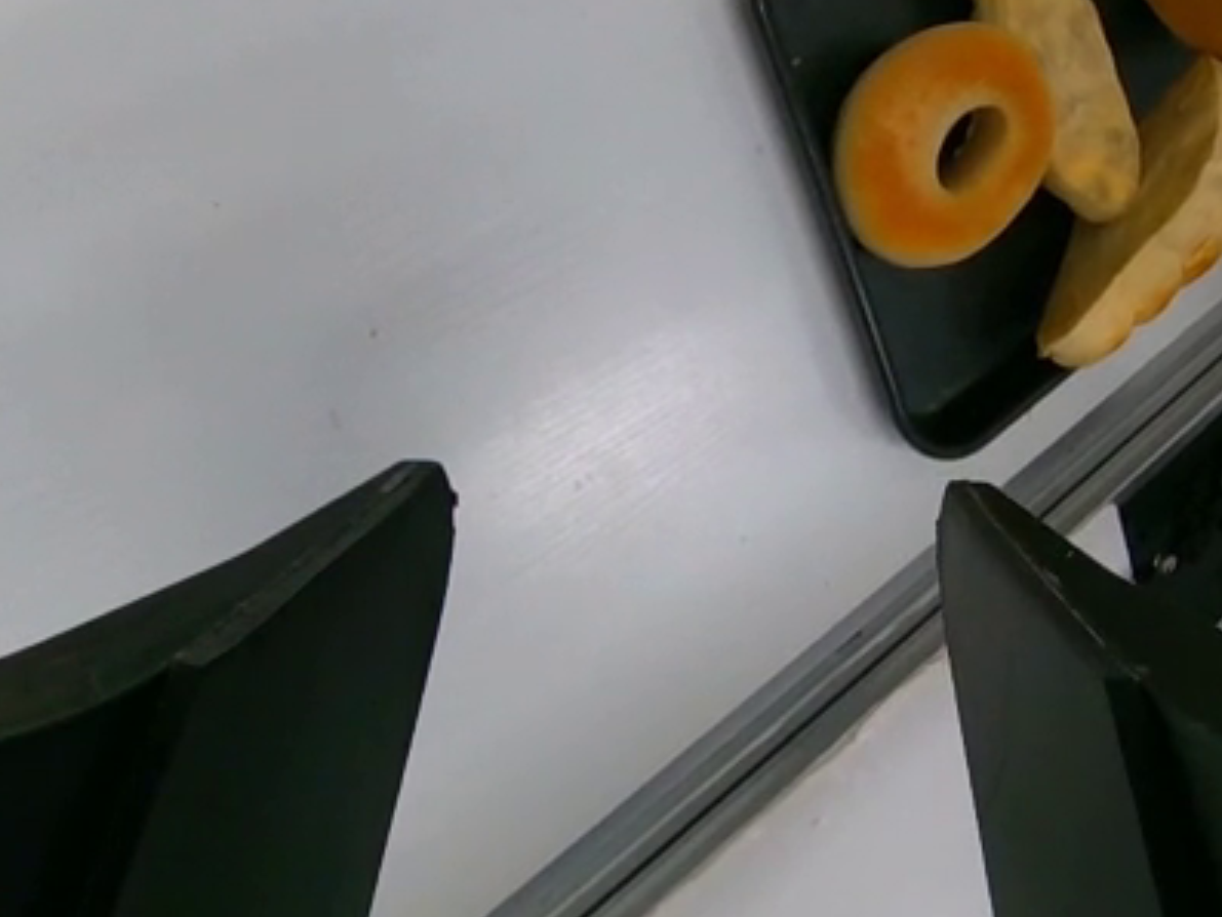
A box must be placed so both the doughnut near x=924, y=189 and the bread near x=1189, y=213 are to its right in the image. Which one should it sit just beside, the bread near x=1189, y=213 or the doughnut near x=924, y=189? the doughnut
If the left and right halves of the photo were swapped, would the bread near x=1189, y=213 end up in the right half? no
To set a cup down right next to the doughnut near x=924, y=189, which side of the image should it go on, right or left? right
